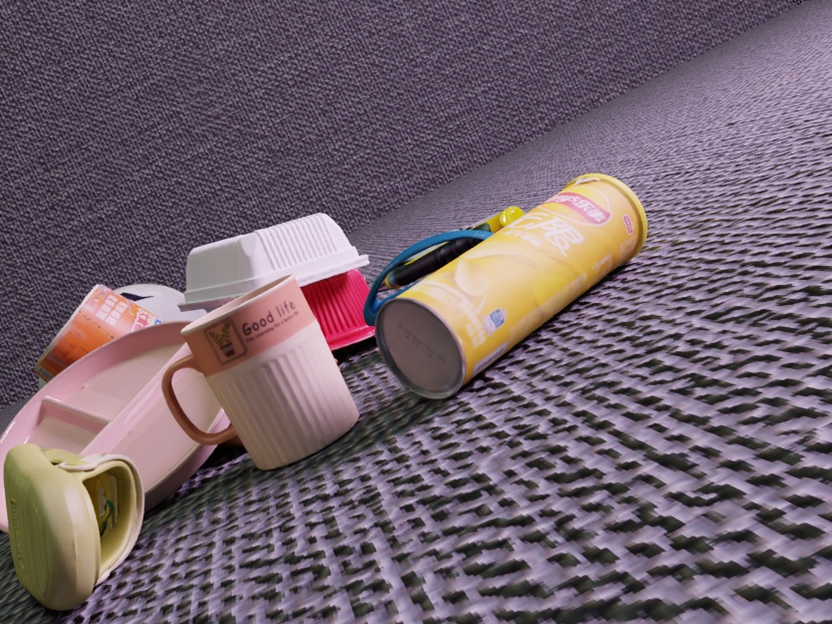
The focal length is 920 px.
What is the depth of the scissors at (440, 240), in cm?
127.4
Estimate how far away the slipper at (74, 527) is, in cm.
56.0
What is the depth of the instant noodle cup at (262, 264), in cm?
87.1
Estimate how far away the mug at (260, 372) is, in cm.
61.2
